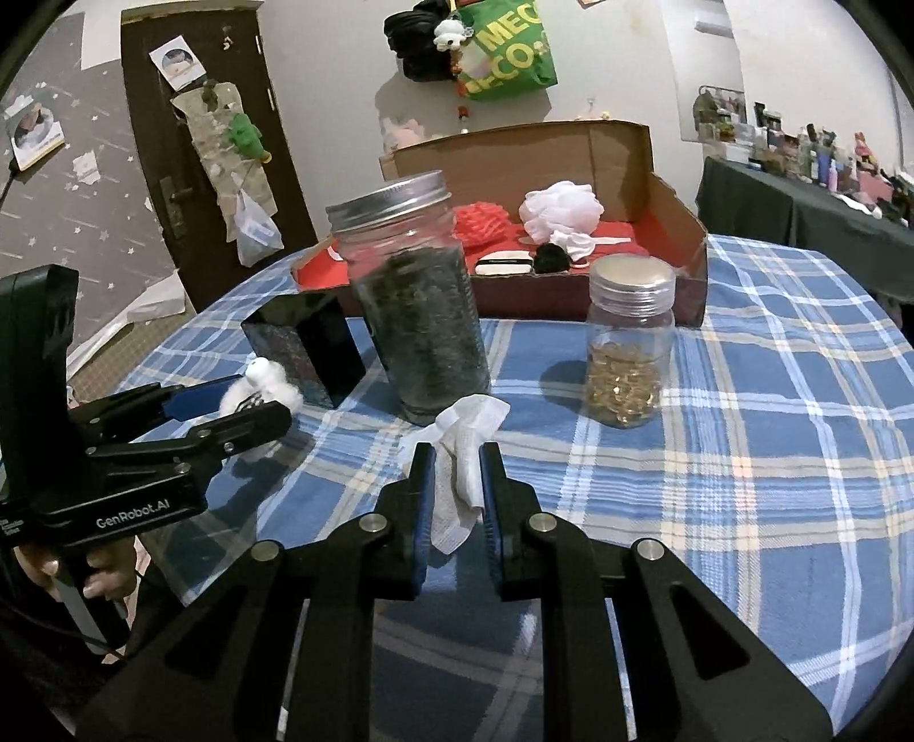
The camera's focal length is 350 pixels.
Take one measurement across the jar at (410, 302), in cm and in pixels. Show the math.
Real span ≈ 5.3 cm
Endpoints: (365, 320), (469, 279)
Span in the image = √((469 - 365)² + (320 - 279)²) = 112 px
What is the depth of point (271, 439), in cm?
15.2
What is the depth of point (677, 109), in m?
0.814
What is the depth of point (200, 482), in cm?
9.8
